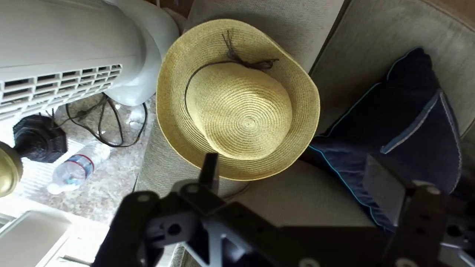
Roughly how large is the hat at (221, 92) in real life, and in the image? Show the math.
Physical size ≈ 32.1 cm
Edges: (170, 47), (296, 159)
Apparent size = √((296 - 170)² + (159 - 47)²) = 169 px
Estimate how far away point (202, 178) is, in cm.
12.6
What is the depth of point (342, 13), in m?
0.687
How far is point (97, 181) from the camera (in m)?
0.766
